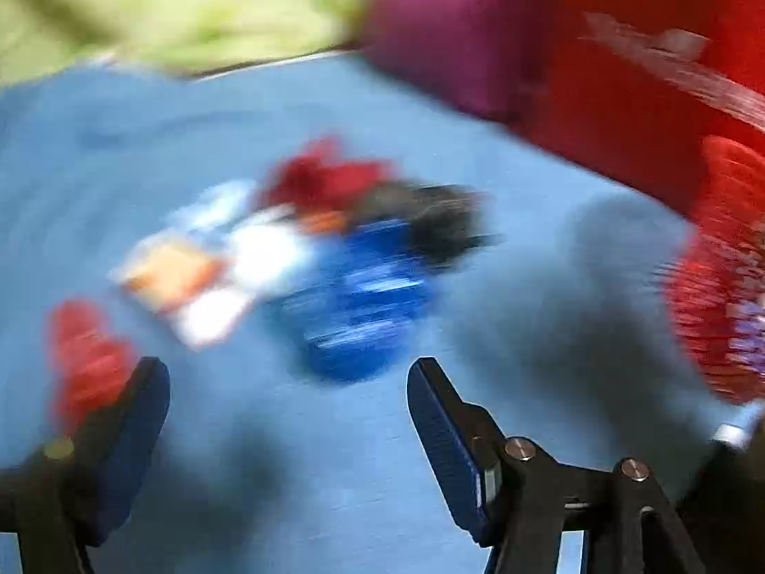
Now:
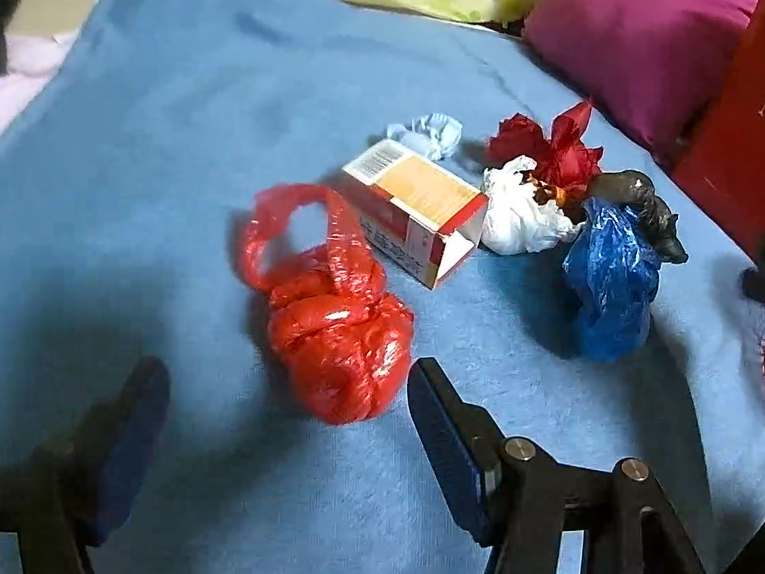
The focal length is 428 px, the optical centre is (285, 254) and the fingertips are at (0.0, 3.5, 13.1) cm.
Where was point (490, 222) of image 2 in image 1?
[245, 277]
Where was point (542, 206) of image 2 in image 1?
[314, 240]
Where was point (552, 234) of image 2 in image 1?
[327, 263]
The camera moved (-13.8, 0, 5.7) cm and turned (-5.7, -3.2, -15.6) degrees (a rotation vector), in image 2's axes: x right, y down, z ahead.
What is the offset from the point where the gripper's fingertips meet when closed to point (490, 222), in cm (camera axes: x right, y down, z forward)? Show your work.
In image 1: (245, 277)
Lens distortion: too large to triangulate
Depth ≈ 24.2 cm
Right of the camera ≈ 12.6 cm
Down from the camera ≈ -1.9 cm
Offset = (right, down, depth) − fingertips = (12.6, -1.9, 24.2) − (0.0, 3.5, 13.1) = (12.6, -5.4, 11.1) cm
Between the fingers? no
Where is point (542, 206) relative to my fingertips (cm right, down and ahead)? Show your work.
In image 1: (314, 240)
Lens distortion: too large to triangulate
Depth ≈ 24.6 cm
Right of the camera ≈ 17.0 cm
Down from the camera ≈ -3.1 cm
Offset = (right, down, depth) − fingertips = (17.0, -3.1, 24.6) − (0.0, 3.5, 13.1) = (17.0, -6.6, 11.5) cm
Between the fingers? no
